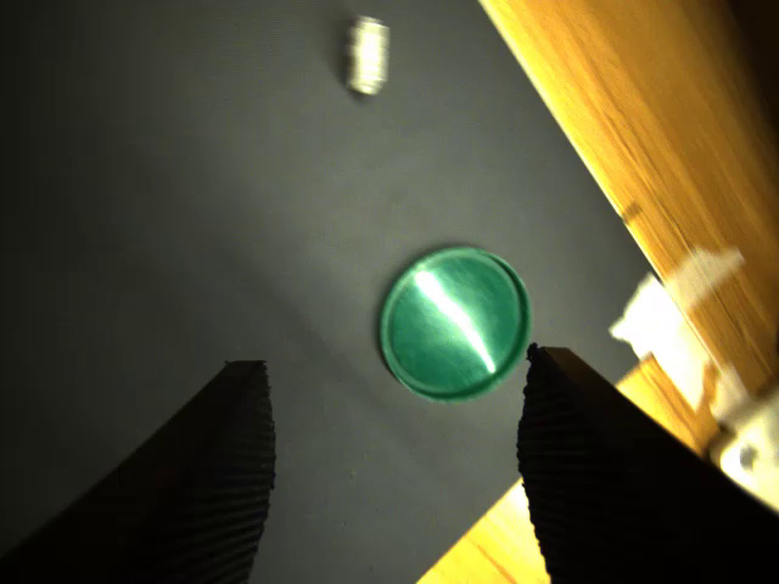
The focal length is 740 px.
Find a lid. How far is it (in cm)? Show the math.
Pixel: (453, 321)
Endpoints: (377, 323), (531, 323)
Size in the image = 531 - 377 = 154 px
Actual size ~ 7.0 cm
Depth = focal length * actual size / size in the image = 740 * 7.0 / 154 = 33.6 cm
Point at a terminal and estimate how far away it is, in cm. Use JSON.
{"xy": [366, 55], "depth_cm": 28.2}
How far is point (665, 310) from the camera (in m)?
0.359
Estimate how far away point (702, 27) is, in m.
0.334
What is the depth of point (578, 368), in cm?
10.8
